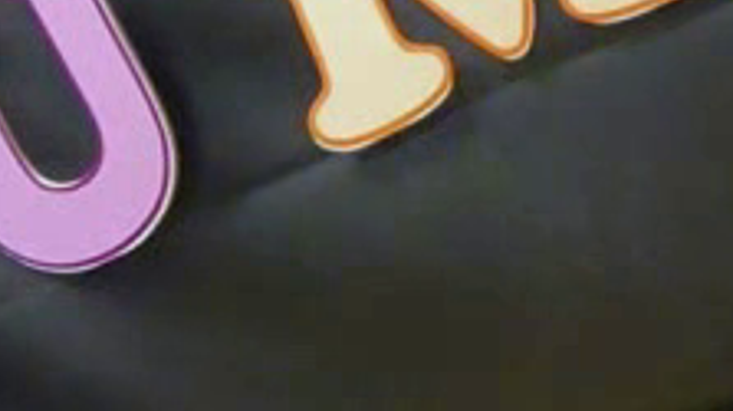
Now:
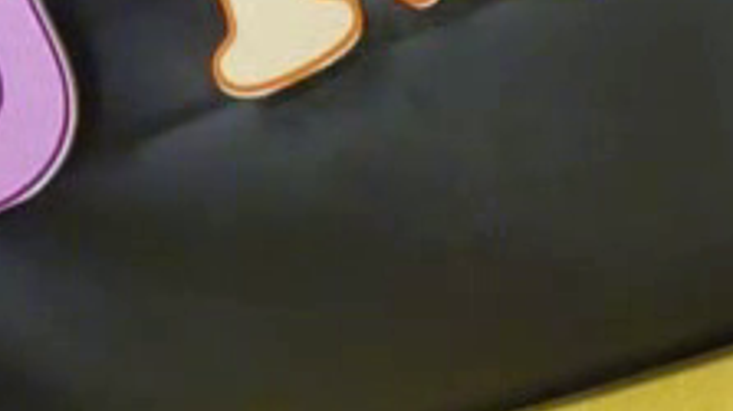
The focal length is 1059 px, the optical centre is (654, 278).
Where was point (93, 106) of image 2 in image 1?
[192, 161]
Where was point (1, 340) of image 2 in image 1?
[106, 387]
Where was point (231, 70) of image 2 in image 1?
[327, 124]
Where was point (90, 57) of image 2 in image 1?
[187, 113]
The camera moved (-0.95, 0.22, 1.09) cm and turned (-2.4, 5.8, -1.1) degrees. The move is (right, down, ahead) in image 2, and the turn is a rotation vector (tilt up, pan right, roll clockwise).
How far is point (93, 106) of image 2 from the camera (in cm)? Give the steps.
In image 1: (192, 161)
Lens distortion: too large to triangulate
Depth by eye ≈ 71.0 cm
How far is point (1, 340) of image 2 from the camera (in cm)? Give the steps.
In image 1: (106, 387)
Lens distortion: too large to triangulate
Depth by eye ≈ 77.5 cm
